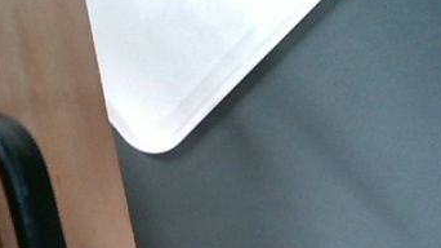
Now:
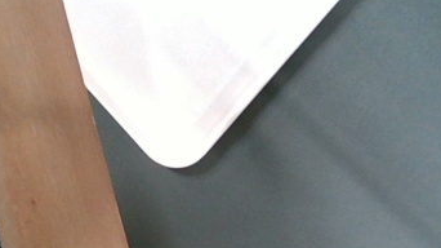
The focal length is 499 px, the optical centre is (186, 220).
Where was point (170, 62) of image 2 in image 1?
[156, 51]
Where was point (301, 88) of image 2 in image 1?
[275, 85]
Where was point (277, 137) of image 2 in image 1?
[251, 128]
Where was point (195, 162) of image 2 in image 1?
[174, 146]
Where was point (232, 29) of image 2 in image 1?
[216, 25]
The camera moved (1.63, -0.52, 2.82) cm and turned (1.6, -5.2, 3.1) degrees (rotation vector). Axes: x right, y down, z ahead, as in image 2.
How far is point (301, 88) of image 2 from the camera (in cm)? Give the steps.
Match in image 1: (275, 85)
Lens distortion: small
Without the rotation = (275, 85) rotated by (-1.6, 5.2, -3.1) degrees = (315, 91)
Shift in x = 315 - 301 = 14 px
Pixels from centre = 315 - 186 = 129 px
Depth = (focal length * move right - pixels from centre * move ahead) / shift = (499 * 1.63 - 129 * 2.82) / 14 = (813.37 - 363.78) / 14 = 449.59 / 14 = 32.1 cm
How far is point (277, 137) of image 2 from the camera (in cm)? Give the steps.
Match in image 1: (251, 128)
Lens distortion: small
Without the rotation = (251, 128) rotated by (-1.6, 5.2, -3.1) degrees = (292, 136)
Shift in x = 292 - 277 = 15 px
Pixels from centre = 292 - 186 = 106 px
Depth = (focal length * move right - pixels from centre * move ahead) / shift = (499 * 1.63 - 106 * 2.82) / 15 = (813.37 - 298.92) / 15 = 514.45 / 15 = 34.3 cm
